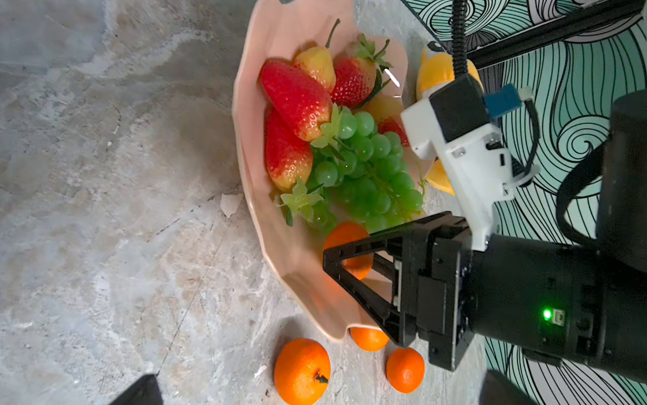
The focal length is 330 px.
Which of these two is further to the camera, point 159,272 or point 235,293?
point 235,293

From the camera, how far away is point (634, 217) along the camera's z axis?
0.133 metres

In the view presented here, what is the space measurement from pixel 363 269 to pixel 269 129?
119 millimetres

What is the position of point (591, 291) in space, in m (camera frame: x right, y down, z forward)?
(0.126, 0.039, 0.158)

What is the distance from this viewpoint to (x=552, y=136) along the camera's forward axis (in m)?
0.644

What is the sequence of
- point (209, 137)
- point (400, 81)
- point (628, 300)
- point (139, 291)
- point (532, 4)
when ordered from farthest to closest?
point (532, 4) → point (400, 81) → point (209, 137) → point (139, 291) → point (628, 300)

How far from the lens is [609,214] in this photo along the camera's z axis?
143 millimetres

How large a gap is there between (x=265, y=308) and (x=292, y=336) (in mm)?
36

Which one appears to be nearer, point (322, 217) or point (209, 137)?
point (209, 137)

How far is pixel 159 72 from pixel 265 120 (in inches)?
2.81

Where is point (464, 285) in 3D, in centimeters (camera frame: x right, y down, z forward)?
(7.5, 4.1, 18.0)

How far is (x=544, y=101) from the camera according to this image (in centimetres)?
65.4

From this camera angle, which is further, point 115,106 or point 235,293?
point 235,293

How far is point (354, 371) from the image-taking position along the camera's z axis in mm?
320

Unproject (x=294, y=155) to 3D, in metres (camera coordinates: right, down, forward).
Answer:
(-0.020, -0.030, 0.230)

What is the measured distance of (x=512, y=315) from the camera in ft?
0.577

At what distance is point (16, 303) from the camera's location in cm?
14.4

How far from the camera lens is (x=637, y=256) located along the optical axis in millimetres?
135

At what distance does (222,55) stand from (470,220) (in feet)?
0.647

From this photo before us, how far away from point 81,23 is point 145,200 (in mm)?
92

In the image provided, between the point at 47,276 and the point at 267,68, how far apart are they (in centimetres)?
15.9

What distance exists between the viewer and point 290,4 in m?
0.229

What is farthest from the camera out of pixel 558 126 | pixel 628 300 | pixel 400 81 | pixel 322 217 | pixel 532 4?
pixel 558 126
